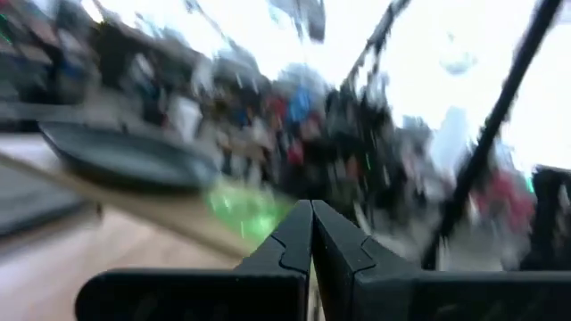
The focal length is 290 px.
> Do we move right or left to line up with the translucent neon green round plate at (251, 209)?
left
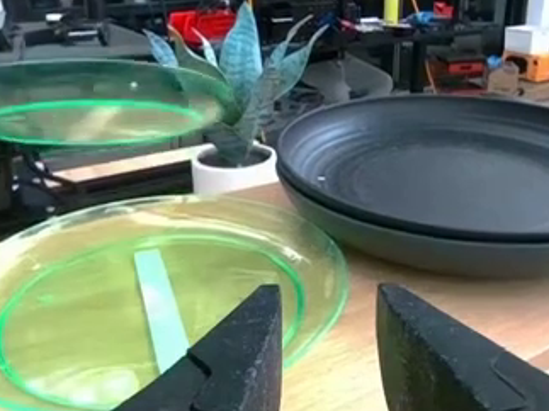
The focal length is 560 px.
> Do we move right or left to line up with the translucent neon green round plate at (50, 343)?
left
